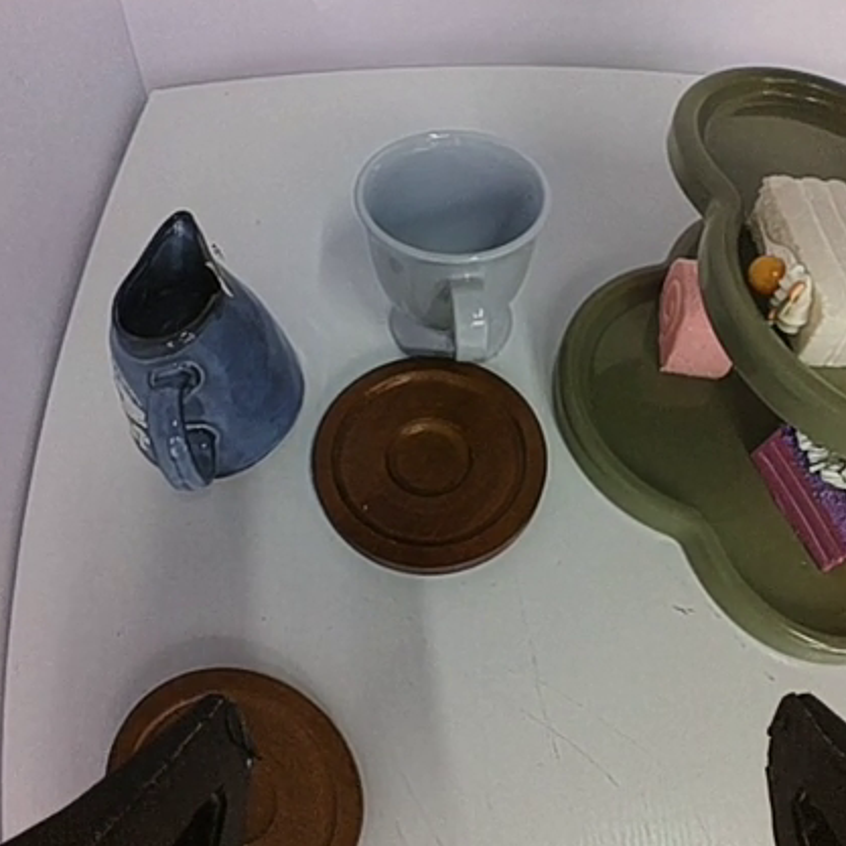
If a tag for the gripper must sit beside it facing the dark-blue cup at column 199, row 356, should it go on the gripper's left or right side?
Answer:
Left.
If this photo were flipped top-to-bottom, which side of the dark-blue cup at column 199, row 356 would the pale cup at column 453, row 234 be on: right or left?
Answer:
Right.
